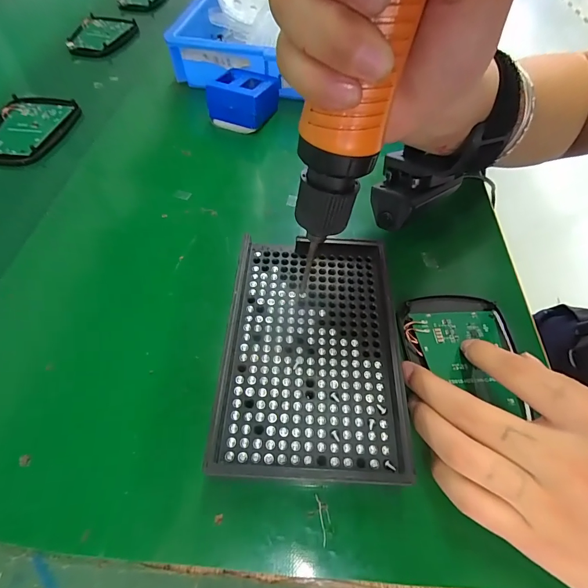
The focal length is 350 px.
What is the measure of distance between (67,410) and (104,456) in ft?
0.107

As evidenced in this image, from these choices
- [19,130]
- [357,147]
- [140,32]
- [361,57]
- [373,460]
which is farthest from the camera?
[140,32]

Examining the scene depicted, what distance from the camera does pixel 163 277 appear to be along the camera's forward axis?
0.229m

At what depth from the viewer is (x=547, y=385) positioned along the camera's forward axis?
148mm

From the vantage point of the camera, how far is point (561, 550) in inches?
5.35

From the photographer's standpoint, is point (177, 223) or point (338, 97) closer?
point (338, 97)

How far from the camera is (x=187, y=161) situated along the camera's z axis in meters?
0.300

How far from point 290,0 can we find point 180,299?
0.540 feet

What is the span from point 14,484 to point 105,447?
0.126 feet

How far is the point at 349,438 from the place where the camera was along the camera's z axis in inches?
6.44

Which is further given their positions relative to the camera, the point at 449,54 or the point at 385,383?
the point at 385,383

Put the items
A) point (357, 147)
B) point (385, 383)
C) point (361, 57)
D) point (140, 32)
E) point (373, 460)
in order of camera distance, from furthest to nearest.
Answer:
point (140, 32)
point (385, 383)
point (373, 460)
point (357, 147)
point (361, 57)

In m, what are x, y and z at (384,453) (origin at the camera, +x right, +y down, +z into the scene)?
(0.042, 0.073, 0.160)

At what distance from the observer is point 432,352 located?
0.651 ft

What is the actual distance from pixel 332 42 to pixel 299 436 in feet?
0.508

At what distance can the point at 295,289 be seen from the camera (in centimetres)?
20.9

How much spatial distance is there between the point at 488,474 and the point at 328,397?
73 millimetres

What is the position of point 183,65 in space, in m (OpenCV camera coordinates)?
(-0.110, -0.227, 0.341)

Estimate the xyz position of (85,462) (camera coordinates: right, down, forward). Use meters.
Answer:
(-0.102, 0.082, 0.171)

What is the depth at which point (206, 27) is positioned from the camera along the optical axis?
0.385m

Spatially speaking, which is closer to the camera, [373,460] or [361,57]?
[361,57]

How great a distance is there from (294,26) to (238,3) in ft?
1.242

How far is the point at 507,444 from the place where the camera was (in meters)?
0.143
